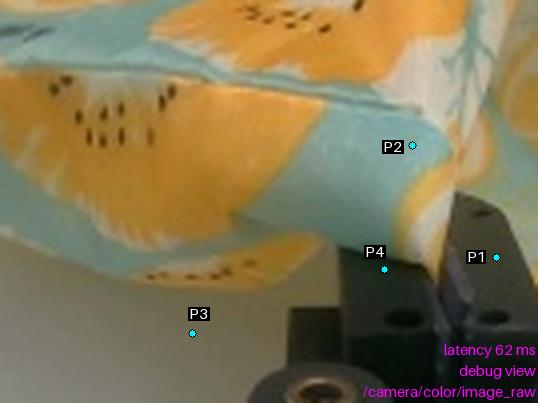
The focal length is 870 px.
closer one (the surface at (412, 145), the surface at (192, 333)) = The surface at (412, 145).
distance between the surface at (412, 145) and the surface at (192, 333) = 5.5 inches.
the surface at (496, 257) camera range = 3.9 inches.
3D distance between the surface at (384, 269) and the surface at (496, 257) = 0.5 inches.
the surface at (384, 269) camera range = 3.9 inches.
